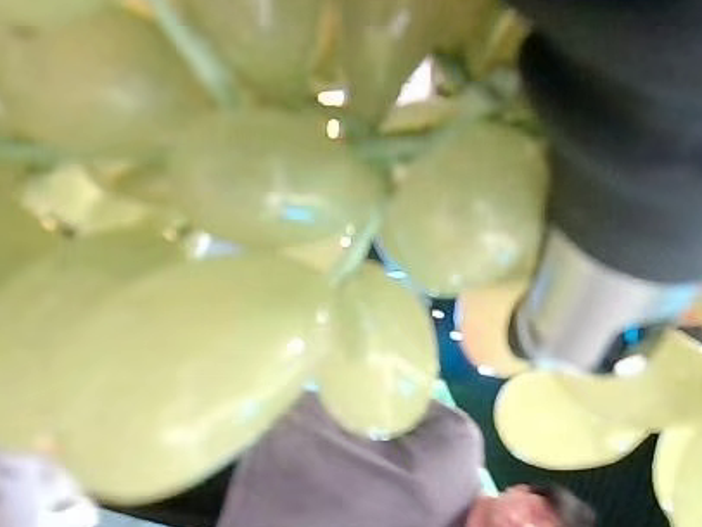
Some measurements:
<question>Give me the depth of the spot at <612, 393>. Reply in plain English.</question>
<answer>About 12.1 centimeters.</answer>
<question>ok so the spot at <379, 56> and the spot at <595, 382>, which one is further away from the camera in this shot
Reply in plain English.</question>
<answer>The farther one is the spot at <595, 382>.</answer>
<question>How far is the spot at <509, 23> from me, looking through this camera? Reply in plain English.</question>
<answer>The camera is 7.6 centimeters from the spot at <509, 23>.</answer>
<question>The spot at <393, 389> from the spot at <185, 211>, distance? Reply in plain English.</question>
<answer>About 5.0 centimeters apart.</answer>
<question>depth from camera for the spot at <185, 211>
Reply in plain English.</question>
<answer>Depth: 7.5 centimeters.</answer>
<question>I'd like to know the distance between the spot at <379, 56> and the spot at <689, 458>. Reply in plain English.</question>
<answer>Approximately 10.5 centimeters.</answer>
